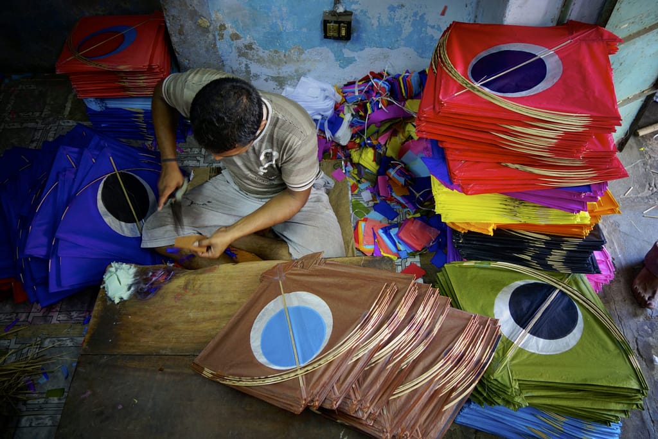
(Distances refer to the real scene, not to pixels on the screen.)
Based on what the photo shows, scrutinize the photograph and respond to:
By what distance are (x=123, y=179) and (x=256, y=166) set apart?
34.1 inches

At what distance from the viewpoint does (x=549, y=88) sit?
6.90ft

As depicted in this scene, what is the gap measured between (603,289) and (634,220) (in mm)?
614

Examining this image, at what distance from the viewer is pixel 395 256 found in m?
2.98

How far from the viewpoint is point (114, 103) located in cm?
314

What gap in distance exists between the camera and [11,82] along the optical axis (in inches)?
148

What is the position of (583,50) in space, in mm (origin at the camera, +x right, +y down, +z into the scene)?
(1220, -811, 2213)

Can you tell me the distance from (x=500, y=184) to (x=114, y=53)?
248cm

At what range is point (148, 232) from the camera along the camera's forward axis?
251 centimetres

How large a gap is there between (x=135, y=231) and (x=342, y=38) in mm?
1827

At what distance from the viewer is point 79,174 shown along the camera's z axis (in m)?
2.47

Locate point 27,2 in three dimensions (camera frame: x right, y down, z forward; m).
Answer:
(-2.18, -1.57, 3.34)

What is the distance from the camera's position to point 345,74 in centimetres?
339

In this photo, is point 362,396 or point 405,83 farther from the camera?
point 405,83

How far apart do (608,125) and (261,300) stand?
1.63 m

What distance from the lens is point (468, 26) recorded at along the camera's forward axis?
240 centimetres

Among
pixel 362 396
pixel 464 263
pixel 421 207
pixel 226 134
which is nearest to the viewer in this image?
pixel 362 396

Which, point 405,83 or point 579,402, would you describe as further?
point 405,83

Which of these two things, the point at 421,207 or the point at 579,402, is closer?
the point at 579,402

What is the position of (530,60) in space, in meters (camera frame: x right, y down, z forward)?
(0.96, -0.76, 2.21)

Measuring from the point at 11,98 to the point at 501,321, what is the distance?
393 centimetres

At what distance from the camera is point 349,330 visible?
1.59 meters

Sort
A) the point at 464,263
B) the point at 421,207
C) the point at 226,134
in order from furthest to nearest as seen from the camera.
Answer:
the point at 421,207
the point at 464,263
the point at 226,134
